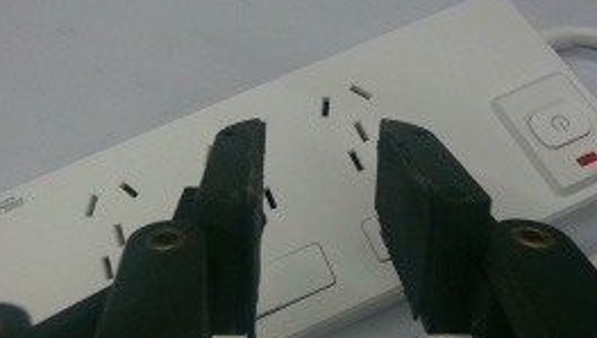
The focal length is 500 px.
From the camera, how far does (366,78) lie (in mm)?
179

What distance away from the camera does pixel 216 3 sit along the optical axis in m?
0.232

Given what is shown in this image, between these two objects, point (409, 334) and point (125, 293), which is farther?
point (409, 334)

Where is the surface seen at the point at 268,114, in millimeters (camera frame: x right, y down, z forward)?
(-11, -20, 176)

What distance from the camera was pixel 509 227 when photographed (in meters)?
0.077

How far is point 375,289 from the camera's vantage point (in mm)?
149

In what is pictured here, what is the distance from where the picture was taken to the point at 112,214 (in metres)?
0.166

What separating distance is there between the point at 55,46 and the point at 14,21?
0.106 ft

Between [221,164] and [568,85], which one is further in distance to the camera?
[568,85]

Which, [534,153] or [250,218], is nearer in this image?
[250,218]

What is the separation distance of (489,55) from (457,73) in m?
0.014

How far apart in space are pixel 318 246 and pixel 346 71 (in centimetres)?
6.6

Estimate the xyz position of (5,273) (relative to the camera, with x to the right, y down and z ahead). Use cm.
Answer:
(-9.7, 3.4, 16.1)

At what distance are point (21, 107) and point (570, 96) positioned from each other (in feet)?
0.731

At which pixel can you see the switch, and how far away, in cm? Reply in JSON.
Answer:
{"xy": [566, 132], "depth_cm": 16.1}

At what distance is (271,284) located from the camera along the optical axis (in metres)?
0.152

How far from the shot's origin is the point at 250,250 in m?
0.080

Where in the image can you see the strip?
[173, 200]

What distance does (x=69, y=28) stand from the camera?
0.768ft
